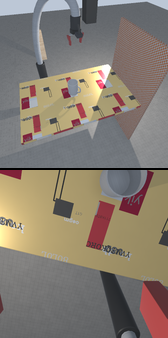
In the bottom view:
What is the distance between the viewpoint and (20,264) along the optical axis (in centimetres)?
121.3

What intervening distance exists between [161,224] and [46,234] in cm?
33.7

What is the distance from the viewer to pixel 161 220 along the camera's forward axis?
452mm

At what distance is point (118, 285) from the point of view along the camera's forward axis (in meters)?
0.84

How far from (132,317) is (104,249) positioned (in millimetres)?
325

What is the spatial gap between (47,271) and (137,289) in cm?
75.4

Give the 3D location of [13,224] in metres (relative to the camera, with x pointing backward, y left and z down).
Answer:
(-0.451, 0.195, -0.082)

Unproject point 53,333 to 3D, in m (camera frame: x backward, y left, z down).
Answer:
(-1.445, 0.272, 0.719)

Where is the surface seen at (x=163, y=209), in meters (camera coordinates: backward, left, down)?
(-0.442, -0.228, -0.128)

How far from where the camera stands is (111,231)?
1.513ft

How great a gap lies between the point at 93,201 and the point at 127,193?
9.7cm

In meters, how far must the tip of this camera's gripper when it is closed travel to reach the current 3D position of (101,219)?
0.38

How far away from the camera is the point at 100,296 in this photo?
1322 mm

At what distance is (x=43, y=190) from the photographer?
1.384 feet

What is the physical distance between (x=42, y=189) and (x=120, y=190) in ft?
0.67

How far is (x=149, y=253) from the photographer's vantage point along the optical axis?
1.595 ft

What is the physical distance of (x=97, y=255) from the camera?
1.595ft

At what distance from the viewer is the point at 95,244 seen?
0.47m

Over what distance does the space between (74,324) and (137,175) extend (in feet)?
4.43
